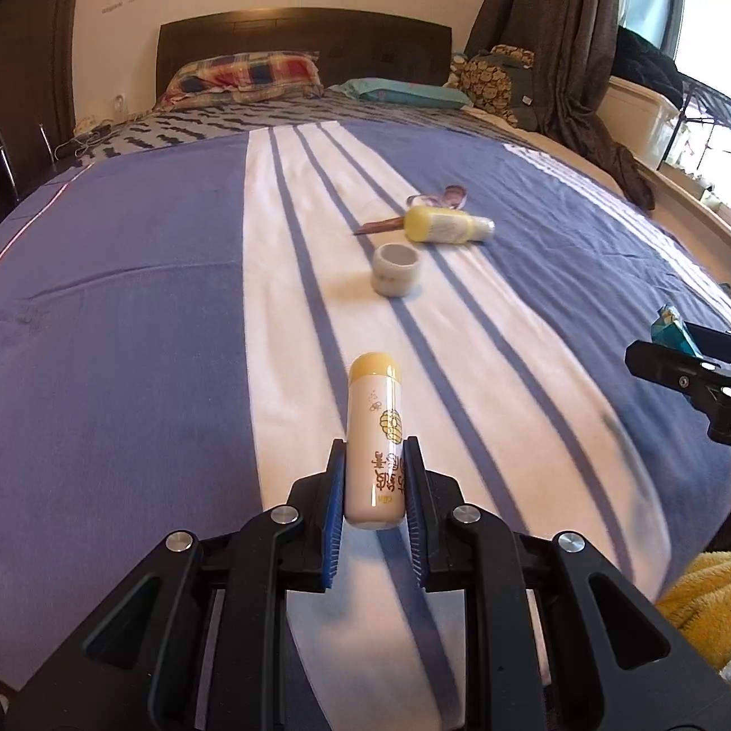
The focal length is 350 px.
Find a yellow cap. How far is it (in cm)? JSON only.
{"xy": [375, 365], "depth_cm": 13.0}
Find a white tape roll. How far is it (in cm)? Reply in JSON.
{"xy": [397, 269], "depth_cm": 21.8}
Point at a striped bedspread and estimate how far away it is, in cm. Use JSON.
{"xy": [95, 338], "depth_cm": 17.7}
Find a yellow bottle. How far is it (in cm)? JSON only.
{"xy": [446, 225], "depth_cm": 26.9}
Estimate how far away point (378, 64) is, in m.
1.25
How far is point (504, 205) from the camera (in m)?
0.39
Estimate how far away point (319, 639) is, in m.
0.10
